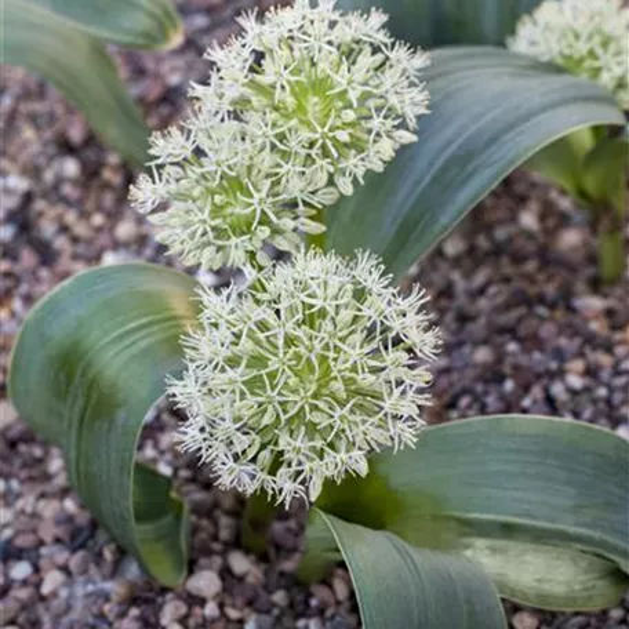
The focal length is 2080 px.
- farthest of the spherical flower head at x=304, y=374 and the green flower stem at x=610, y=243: the green flower stem
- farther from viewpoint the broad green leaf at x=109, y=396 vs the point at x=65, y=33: the point at x=65, y=33
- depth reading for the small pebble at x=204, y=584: 0.770 m
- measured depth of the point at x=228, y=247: 0.671 m
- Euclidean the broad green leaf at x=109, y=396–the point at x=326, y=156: 0.112 m
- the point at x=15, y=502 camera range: 0.814 m
